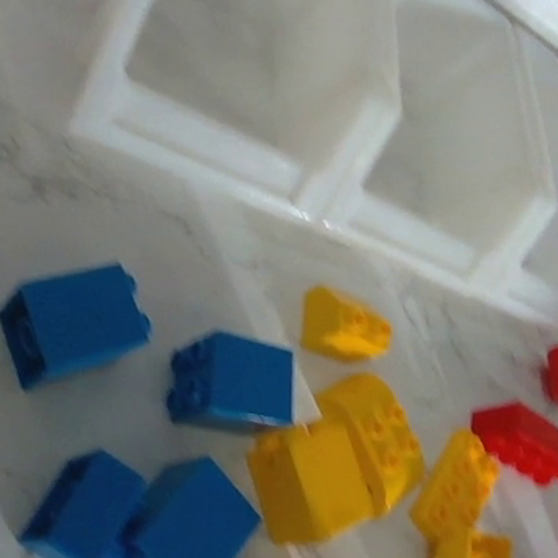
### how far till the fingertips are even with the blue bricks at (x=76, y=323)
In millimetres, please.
Roughly 101 millimetres ahead of the tips.

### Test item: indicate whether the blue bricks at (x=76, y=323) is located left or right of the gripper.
Should be left.

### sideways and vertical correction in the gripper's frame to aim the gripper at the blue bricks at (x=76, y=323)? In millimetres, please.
Go 64 millimetres left and 49 millimetres down.

